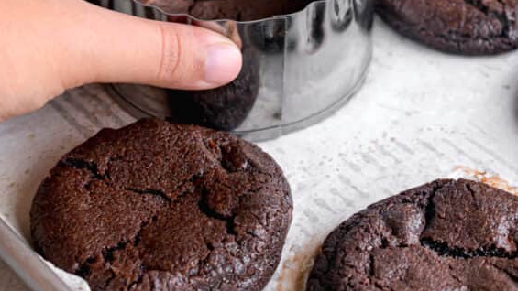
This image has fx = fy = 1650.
From the camera, how far is the chocolate cookie at (164, 219)? No need to be exact.
19 in
